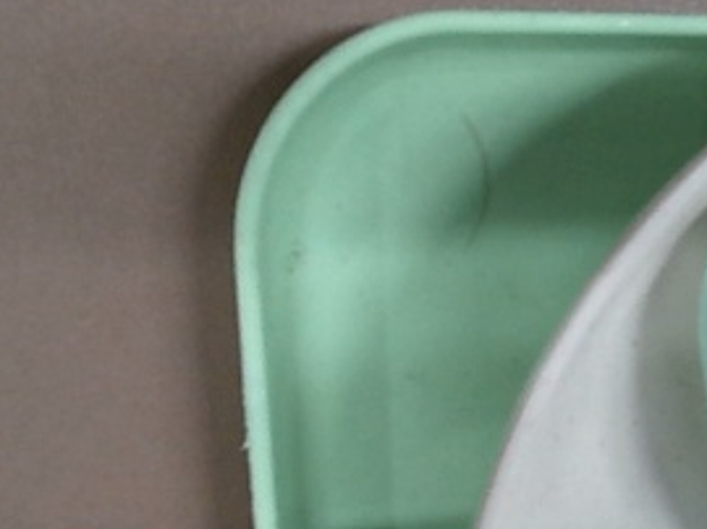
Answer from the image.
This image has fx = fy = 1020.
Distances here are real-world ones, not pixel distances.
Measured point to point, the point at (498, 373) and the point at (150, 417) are 54 mm apart.
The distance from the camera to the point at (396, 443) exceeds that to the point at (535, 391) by 26 mm.
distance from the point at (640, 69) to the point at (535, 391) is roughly 56 mm
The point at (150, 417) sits 159 mm from the camera.
